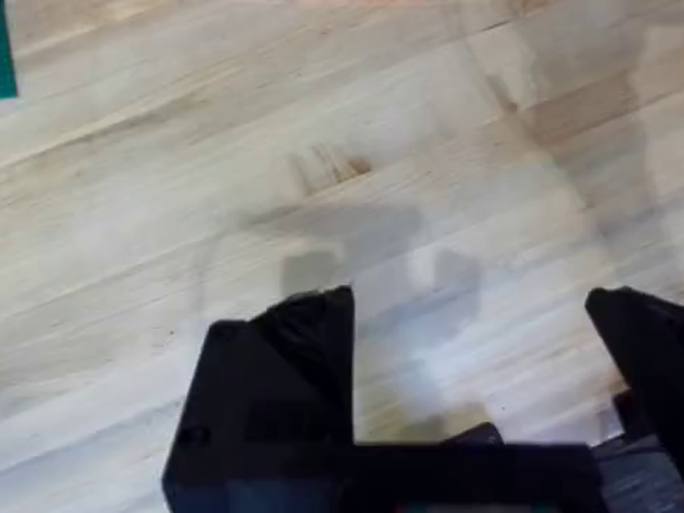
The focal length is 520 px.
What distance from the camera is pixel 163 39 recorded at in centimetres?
52.1

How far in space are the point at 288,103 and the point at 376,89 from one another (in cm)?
9.1

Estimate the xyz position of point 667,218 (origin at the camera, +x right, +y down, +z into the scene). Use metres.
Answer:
(0.346, -0.040, 0.545)

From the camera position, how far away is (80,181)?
0.519m

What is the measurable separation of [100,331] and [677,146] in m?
0.627

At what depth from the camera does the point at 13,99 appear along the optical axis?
0.516 m

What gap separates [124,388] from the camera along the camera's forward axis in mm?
523

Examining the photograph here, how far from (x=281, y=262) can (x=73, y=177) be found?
0.723ft

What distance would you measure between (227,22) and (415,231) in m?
0.282

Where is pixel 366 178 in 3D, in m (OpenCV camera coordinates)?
(0.026, -0.079, 0.531)

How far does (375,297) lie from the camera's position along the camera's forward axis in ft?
1.747

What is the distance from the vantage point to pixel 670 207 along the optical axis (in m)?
0.545

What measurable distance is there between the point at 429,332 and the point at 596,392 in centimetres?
19.1

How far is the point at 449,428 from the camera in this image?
0.538 m

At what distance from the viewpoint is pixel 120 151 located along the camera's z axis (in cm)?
52.1

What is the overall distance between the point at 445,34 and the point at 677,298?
1.219ft

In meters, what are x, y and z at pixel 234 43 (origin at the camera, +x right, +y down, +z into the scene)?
(-0.107, -0.213, 0.524)

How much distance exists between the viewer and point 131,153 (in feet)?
1.709
